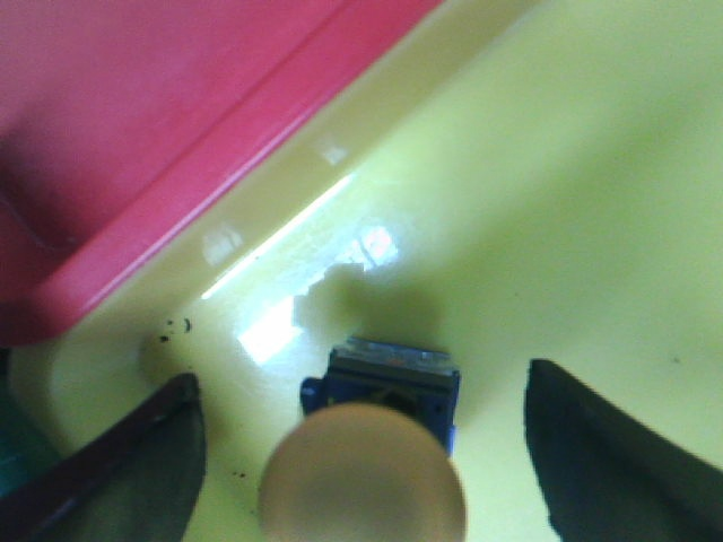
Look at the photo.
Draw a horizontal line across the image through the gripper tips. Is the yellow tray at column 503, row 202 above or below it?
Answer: above
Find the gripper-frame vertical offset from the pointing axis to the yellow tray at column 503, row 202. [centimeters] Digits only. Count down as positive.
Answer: -3.2
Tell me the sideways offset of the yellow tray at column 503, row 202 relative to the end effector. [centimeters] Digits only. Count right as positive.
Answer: +3.8
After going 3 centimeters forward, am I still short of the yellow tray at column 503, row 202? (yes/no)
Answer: yes
